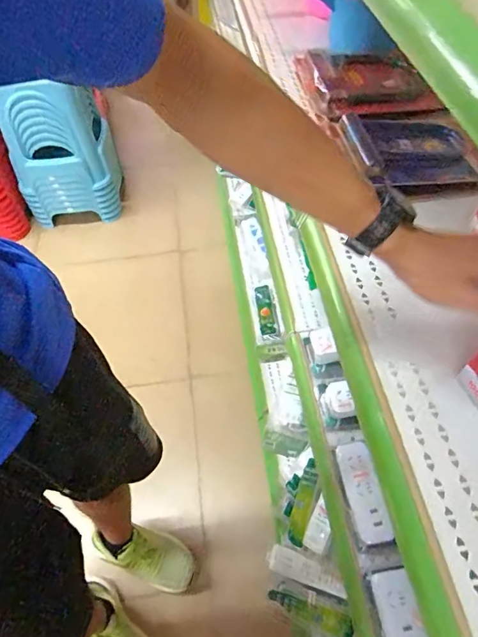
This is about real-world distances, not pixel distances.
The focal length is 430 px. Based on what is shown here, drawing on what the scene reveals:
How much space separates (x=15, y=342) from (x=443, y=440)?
1.438 feet

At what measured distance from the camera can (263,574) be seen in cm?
110.6

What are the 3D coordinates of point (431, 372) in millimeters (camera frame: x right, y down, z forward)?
(206, 58, 456)

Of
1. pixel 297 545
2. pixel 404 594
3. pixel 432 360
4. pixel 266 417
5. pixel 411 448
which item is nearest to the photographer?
pixel 411 448

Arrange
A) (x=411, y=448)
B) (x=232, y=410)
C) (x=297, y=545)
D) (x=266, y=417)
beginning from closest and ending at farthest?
1. (x=411, y=448)
2. (x=297, y=545)
3. (x=266, y=417)
4. (x=232, y=410)

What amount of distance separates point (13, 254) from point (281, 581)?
86.0 cm

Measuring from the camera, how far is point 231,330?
1.595 meters

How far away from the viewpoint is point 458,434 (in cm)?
42.6

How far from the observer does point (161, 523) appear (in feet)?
3.930

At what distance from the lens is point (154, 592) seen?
1.087m

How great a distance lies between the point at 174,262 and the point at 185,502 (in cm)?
102.9

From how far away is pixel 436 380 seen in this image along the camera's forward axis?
17.78 inches

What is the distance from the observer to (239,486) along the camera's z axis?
1.284 metres

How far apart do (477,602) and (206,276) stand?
1.540m

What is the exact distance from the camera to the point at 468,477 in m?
0.404

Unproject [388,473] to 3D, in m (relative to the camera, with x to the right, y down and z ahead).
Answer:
(0.156, 0.162, 0.447)

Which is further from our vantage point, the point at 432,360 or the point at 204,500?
the point at 204,500

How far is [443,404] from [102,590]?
0.983 m

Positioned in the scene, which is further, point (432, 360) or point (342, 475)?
point (342, 475)

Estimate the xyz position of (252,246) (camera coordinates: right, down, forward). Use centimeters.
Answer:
(4.5, -24.5, 145.3)

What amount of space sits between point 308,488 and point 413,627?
0.423 m

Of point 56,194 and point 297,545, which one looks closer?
point 297,545

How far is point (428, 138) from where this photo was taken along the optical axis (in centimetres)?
67.2
